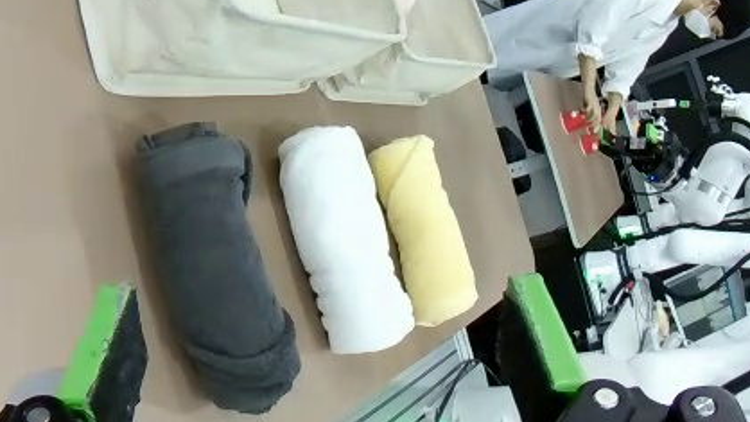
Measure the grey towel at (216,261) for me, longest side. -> approx. 21.0 cm
